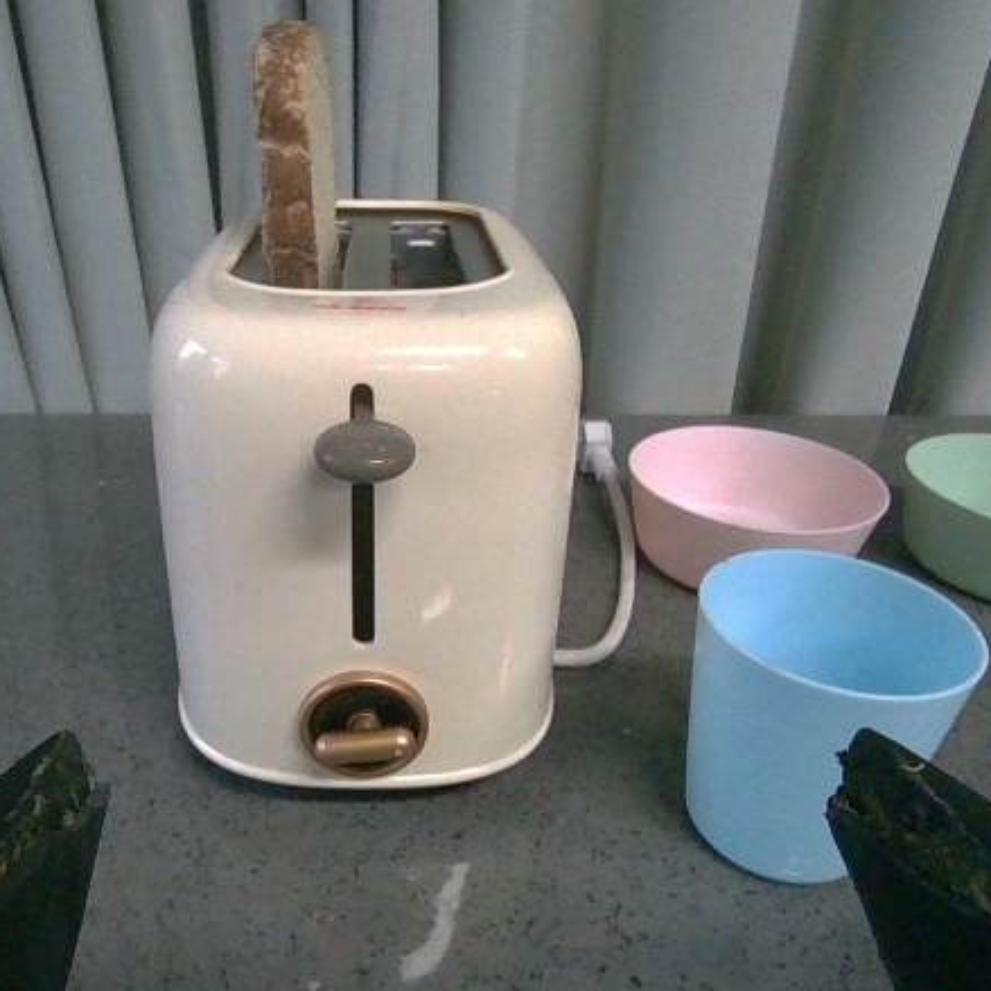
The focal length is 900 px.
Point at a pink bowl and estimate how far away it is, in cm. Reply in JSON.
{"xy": [718, 490], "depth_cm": 48.5}
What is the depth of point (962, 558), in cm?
41.2
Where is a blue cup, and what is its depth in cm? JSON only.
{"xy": [818, 644], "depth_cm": 29.6}
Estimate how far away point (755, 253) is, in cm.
55.9
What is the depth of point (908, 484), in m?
0.44
